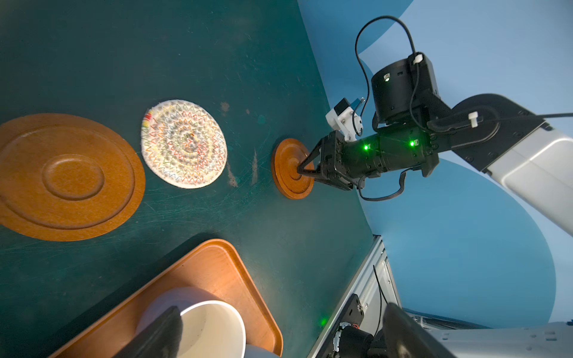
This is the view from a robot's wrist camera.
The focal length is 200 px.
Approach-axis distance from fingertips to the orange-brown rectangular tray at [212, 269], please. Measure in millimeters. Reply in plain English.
The forward offset of the orange-brown rectangular tray at [212, 269] from the gripper's fingertips along the approach axis is 136 millimeters.
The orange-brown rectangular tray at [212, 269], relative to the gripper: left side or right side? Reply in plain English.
The side of the gripper that the orange-brown rectangular tray at [212, 269] is on is the left.
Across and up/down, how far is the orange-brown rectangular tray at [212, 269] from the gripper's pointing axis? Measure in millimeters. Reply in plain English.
The sideways and vertical offset from the gripper's axis to the orange-brown rectangular tray at [212, 269] is 91 millimeters to the left and 111 millimeters down.
